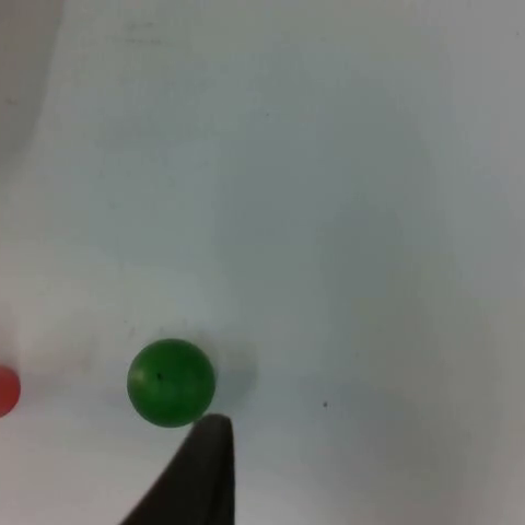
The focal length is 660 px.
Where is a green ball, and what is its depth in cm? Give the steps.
Position in the image: (172, 374)
Edge pixels: (171, 339), (171, 427)
Apparent size = 427 - 339 = 88 px
Actual size: about 4.2 cm
Depth = focal length * actual size / apparent size = 660 * 4.2 / 88 = 31.5 cm
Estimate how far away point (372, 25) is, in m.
0.421
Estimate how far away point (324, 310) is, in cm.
36.5
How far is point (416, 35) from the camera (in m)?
0.418
